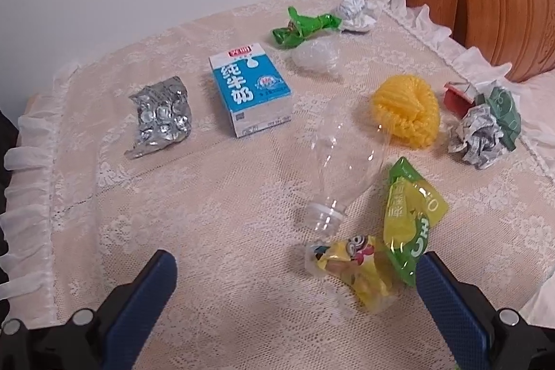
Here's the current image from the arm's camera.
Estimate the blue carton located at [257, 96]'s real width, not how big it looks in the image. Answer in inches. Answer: The breadth of the blue carton located at [257, 96] is about 2.5 inches.
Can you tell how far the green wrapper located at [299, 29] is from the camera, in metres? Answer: From the lens, the green wrapper located at [299, 29] is about 0.346 metres away.
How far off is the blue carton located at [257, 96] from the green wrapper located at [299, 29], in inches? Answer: A straight line from the green wrapper located at [299, 29] to the blue carton located at [257, 96] would be 5.4 inches long.
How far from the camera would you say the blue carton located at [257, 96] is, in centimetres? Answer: From the lens, the blue carton located at [257, 96] is about 27.6 centimetres away.
